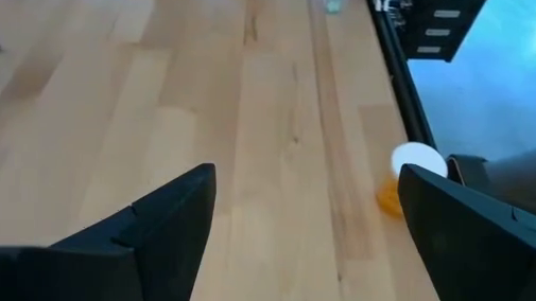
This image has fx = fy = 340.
- fingertip distance (the white cap seen at (414, 153)): 8.4 inches
